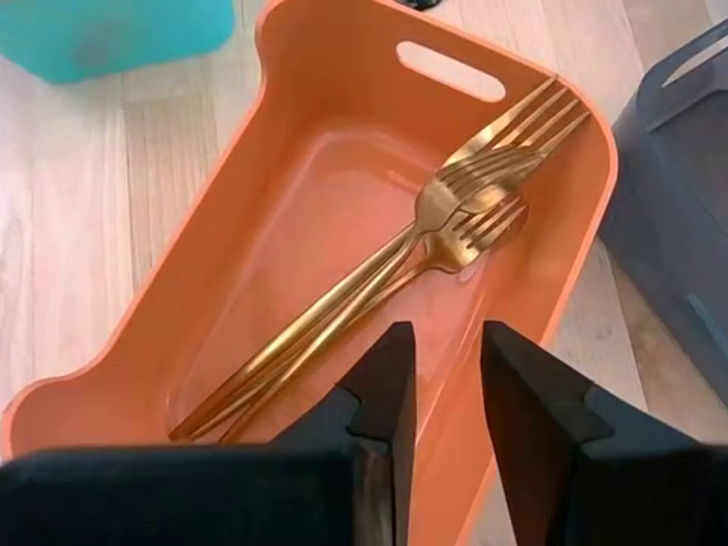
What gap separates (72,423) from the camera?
176 mm

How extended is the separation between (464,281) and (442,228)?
0.05 m

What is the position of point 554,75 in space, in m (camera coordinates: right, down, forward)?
(0.069, -0.072, 0.173)

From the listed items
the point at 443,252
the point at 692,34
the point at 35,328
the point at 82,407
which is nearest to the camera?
the point at 82,407

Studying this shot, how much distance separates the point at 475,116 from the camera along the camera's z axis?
0.21m

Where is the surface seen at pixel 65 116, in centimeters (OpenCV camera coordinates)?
(-15.5, -8.2, 26.6)

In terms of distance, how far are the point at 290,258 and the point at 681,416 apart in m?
0.20

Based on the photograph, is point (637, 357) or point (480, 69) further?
point (637, 357)

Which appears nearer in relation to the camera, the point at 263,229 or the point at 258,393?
the point at 258,393

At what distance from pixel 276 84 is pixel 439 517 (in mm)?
179

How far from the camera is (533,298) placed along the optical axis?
0.597 ft

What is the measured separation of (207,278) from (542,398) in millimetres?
182

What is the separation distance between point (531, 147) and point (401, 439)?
0.14 m

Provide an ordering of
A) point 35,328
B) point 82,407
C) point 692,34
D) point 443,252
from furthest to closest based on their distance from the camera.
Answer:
point 692,34 > point 35,328 > point 443,252 > point 82,407

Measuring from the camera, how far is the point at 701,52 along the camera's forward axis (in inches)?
7.17

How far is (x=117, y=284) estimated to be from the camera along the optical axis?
245 millimetres

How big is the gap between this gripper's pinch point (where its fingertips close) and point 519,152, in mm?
106

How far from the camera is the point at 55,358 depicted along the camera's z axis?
23.9cm

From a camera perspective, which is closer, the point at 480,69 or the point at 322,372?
the point at 480,69

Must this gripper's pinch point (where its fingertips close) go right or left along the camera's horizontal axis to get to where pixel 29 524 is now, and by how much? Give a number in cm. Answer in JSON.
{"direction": "left", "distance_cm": 4.3}

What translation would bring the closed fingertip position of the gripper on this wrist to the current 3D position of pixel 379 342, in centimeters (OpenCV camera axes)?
(-1.5, -0.5, -1.2)

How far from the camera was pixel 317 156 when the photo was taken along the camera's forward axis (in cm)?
25.4

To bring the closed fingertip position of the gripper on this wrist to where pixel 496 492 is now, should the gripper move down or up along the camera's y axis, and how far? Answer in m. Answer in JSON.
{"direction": "down", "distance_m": 0.081}

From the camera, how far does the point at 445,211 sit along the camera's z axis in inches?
7.37

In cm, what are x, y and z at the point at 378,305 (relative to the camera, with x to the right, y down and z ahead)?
(0.7, 1.5, 23.2)

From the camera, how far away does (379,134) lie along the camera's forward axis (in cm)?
25.2

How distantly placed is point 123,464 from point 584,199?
17.4 cm
